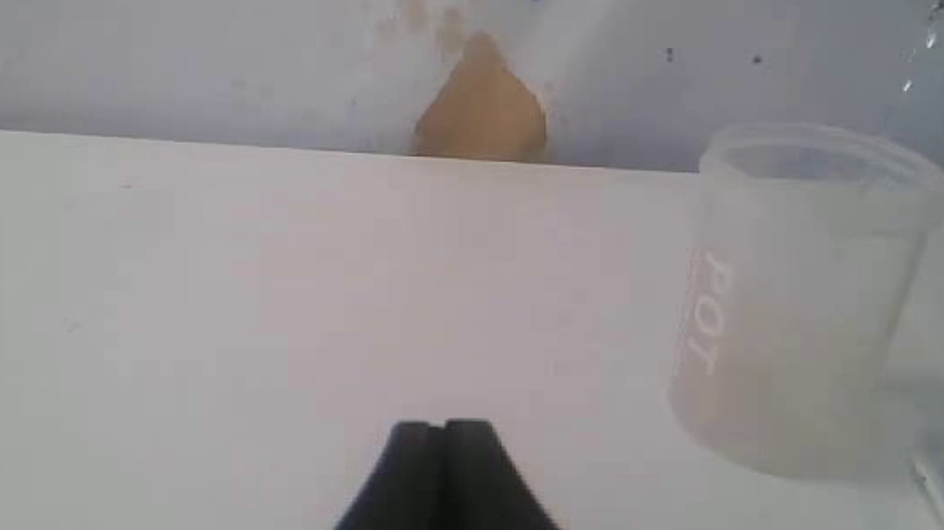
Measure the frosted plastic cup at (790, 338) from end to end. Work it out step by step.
Real size ≈ 15.7 cm
Edges: (762, 471), (836, 130)
Size in the image = √((836 - 762)² + (471 - 130)²) = 349 px
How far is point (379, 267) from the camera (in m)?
0.53
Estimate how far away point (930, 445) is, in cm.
40.9
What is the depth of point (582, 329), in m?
0.48
